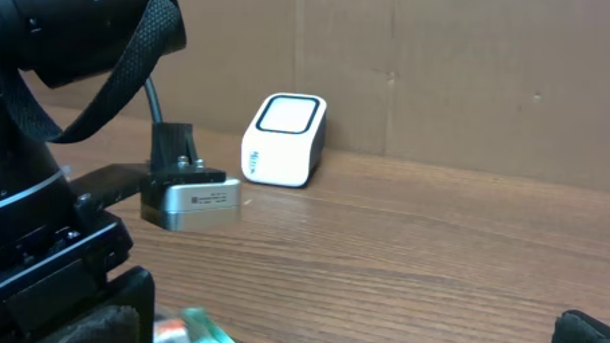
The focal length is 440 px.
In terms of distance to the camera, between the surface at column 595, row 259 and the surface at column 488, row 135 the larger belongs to the surface at column 488, row 135.
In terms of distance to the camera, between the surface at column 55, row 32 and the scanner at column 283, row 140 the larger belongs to the scanner at column 283, row 140.
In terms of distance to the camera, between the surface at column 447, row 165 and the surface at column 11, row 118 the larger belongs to the surface at column 447, row 165.
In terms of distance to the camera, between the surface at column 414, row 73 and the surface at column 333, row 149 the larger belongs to the surface at column 333, row 149.
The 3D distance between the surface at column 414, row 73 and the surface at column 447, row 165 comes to 14 centimetres.
